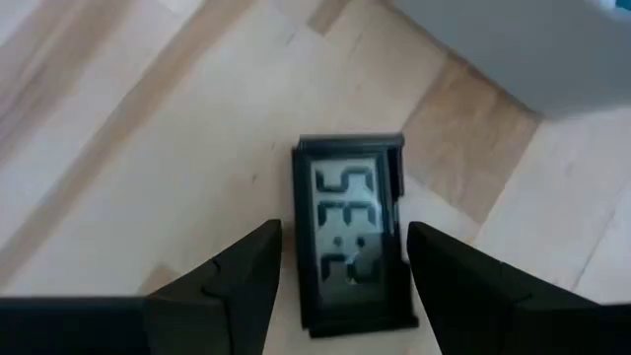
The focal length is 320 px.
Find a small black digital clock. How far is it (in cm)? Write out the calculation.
Location: (352, 232)
Opposite edges: (345, 135), (360, 332)
Apparent span = √((360 − 345)² + (332 − 135)²) = 198 px
Real span ≈ 6.3 cm
Distance from the camera = focal length × real span / apparent span = 320 × 6.3 / 198 = 10.2 cm
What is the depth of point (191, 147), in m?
0.12
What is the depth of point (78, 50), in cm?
11.5
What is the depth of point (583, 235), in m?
0.13
